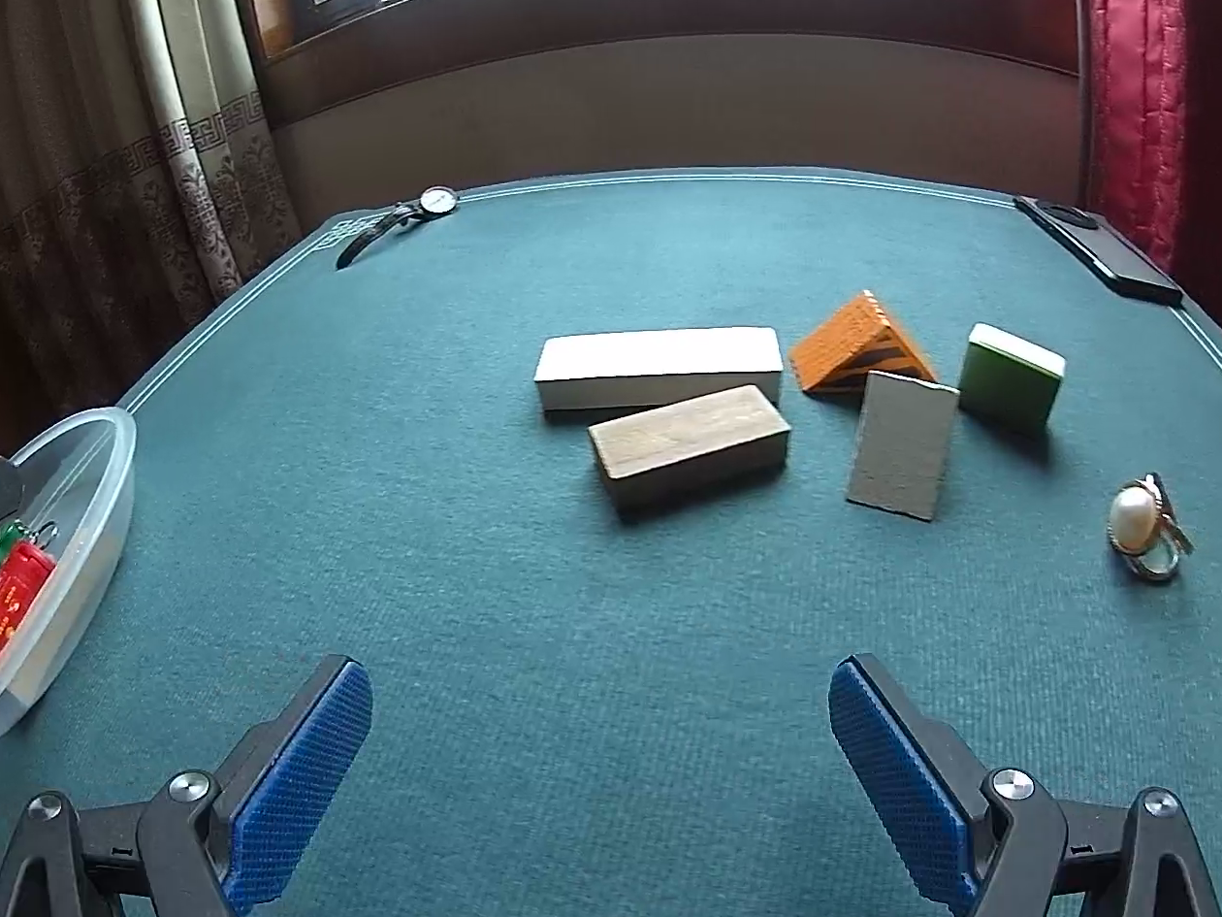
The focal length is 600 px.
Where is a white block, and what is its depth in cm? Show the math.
Pixel: (651, 366)
Endpoints: (535, 373), (781, 363)
Span in the image = sqrt((781 - 535)**2 + (373 - 363)**2) = 246 px
Real span ~ 9.2 cm
Distance from the camera = focal length * real span / span in the image = 600 * 9.2 / 246 = 22.4 cm
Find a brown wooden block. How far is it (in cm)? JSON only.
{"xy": [657, 453], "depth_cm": 18.4}
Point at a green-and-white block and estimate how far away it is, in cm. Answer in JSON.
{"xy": [1012, 379], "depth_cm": 17.8}
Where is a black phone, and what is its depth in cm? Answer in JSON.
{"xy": [1087, 235], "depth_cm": 31.0}
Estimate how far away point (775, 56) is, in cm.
49.7
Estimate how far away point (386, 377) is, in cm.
27.1
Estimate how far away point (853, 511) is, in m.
0.174
